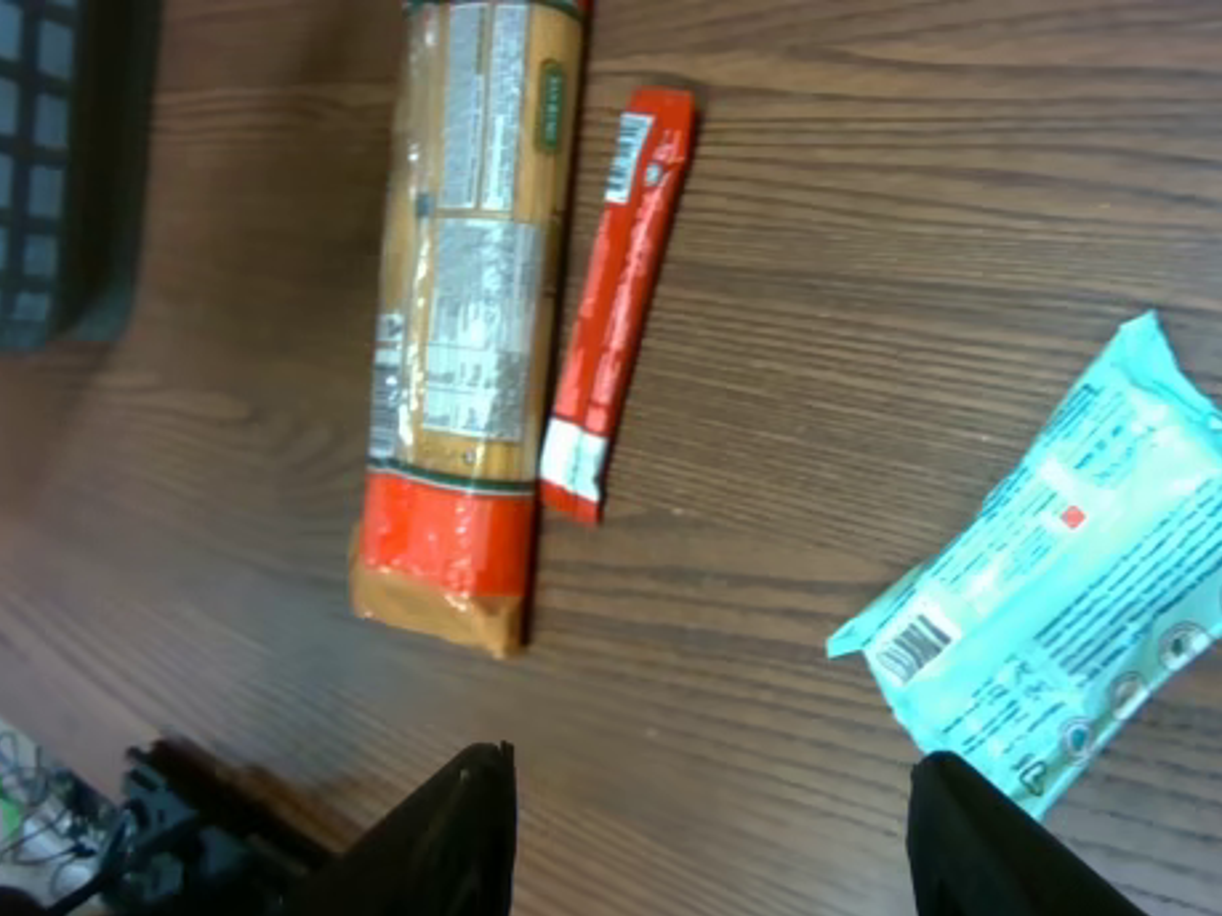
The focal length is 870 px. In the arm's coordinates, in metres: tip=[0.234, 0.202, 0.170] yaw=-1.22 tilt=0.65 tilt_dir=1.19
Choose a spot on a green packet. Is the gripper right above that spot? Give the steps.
Green packet: at (1156, 536)
Spot straight below the gripper: (1004, 602)
Gap right in the image ≈ 0.036 m
Gap up in the image ≈ 0.019 m
Image right, in the arm's axes = (cos(yaw), sin(yaw)) = (cos(-1.22), sin(-1.22)) = (0.344, -0.939)
Image up, in the arm's axes = (-sin(yaw), cos(yaw)) = (0.939, 0.344)
Move = gap right × image right + gap up × image up = 0.036 × (0.344, -0.939) + 0.019 × (0.939, 0.344) = (0.030, -0.027) m
Target = tip + move = (0.234, 0.202) + (0.030, -0.027) = (0.264, 0.175) m
Length of the move = √(0.030² + (-0.027)²) = 0.040 m
Lined up (within 0.02 m)? 0.040 ≥ 0.02, so no
